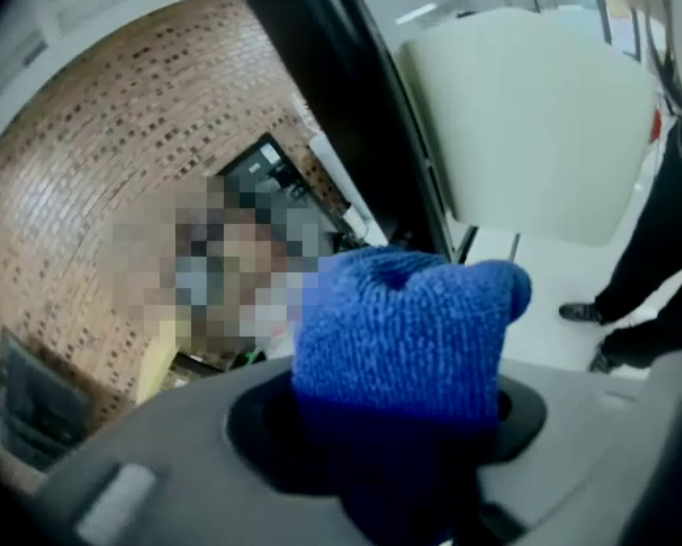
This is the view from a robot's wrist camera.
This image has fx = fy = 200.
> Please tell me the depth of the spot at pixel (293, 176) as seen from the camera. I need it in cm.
Approximately 102.4 cm.
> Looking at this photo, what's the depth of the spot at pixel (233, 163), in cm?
Approximately 83.4 cm.
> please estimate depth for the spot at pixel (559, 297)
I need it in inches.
Approximately 21.4 in.
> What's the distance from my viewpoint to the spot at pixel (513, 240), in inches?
Approximately 31.5 in.
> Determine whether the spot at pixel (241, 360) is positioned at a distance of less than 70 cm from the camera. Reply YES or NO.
NO.
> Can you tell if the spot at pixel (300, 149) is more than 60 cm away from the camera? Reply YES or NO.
YES.
